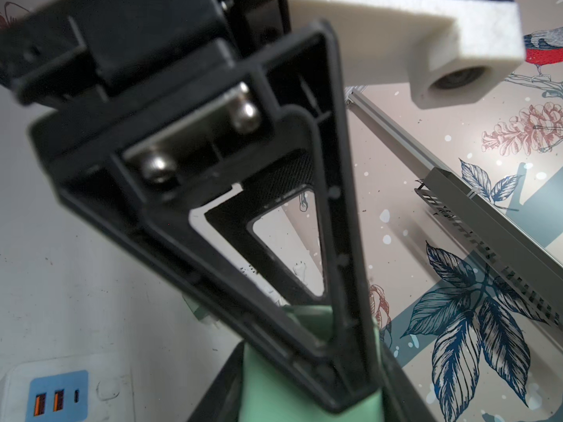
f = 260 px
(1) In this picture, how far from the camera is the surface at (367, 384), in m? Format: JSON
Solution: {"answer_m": 0.063}
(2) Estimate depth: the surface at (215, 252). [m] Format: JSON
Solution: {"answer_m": 0.069}
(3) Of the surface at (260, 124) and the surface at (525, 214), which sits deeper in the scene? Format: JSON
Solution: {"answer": "surface at (525, 214)"}
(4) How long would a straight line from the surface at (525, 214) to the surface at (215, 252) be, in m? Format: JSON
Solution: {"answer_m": 0.711}
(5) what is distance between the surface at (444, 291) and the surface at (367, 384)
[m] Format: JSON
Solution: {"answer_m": 0.654}
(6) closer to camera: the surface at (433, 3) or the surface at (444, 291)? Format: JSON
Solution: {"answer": "surface at (433, 3)"}
